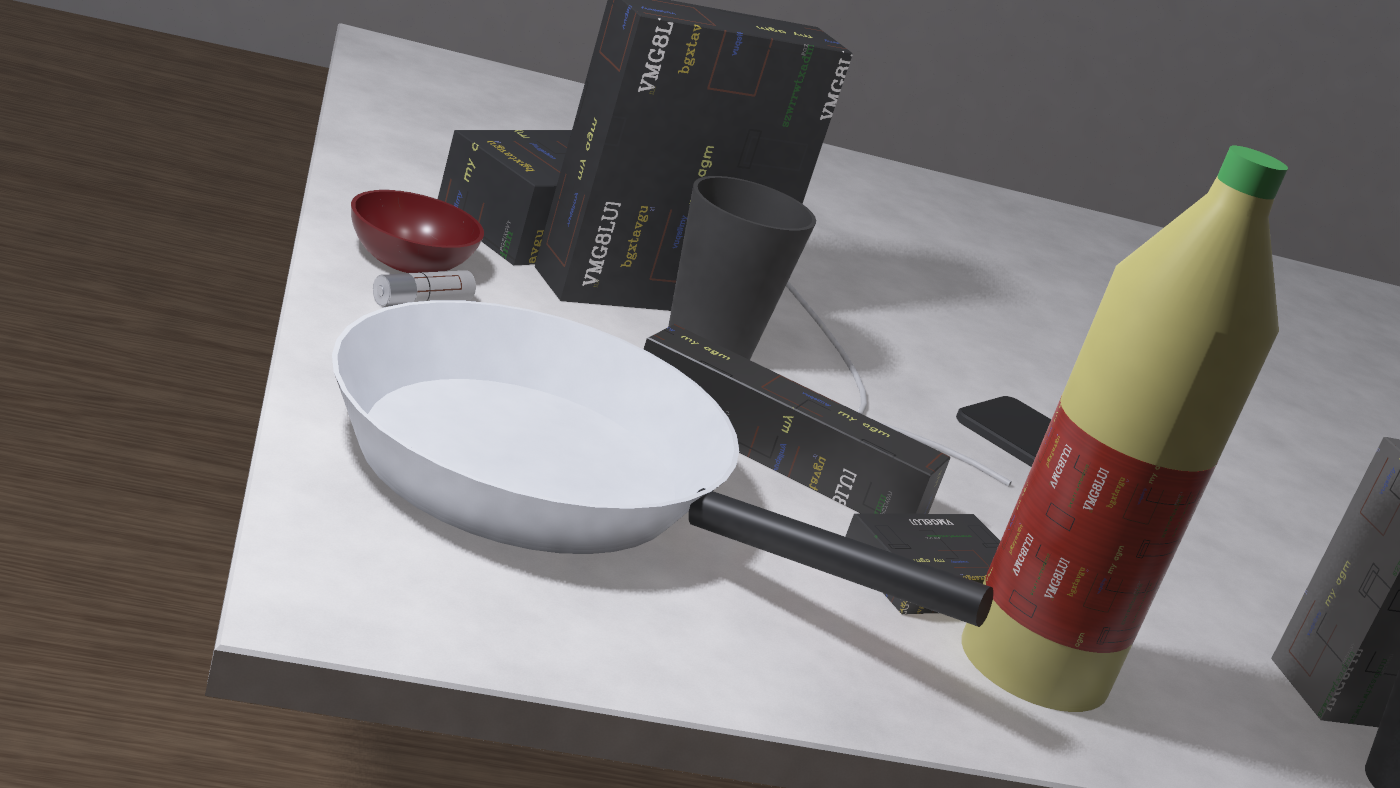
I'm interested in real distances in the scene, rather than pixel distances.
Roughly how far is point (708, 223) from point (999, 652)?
383mm

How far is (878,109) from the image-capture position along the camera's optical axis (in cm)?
390.8

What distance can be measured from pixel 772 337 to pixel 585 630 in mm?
469

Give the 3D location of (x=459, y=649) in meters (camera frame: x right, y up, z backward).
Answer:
(-0.116, -0.124, -0.877)

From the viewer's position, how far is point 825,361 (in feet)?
4.387

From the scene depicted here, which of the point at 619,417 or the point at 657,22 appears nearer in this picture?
the point at 619,417

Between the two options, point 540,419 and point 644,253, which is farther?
point 644,253

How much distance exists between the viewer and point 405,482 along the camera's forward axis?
3.191 feet

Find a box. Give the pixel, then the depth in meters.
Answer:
[808, 431], 1.132 meters

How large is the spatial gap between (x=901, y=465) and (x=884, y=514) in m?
0.040

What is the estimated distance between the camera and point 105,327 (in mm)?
2385

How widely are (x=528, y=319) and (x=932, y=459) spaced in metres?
0.269

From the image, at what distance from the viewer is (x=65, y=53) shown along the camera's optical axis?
10.679 feet

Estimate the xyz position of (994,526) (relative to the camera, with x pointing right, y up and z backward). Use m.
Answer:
(0.190, -0.086, -1.171)

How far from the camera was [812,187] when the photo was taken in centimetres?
171.2

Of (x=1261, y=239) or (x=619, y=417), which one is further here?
(x=619, y=417)

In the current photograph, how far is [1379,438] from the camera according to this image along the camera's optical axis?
1.543 m

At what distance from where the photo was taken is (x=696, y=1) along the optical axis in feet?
12.169
